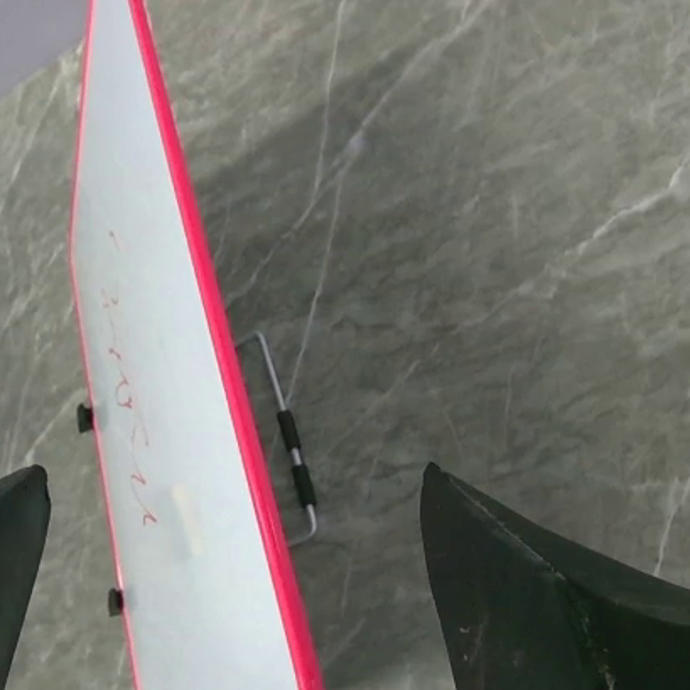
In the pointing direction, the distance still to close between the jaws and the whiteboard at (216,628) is 1.4 cm.
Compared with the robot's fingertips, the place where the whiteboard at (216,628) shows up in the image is lower.
